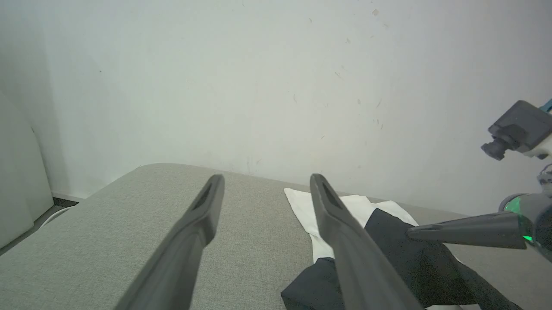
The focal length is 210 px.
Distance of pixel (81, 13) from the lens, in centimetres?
61.1 cm
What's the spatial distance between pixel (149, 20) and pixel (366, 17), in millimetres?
628 mm
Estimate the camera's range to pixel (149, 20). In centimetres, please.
61.3 cm
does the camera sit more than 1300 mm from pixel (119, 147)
nope
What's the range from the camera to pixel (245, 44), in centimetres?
62.5 cm
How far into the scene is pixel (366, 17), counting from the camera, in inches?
23.0 in
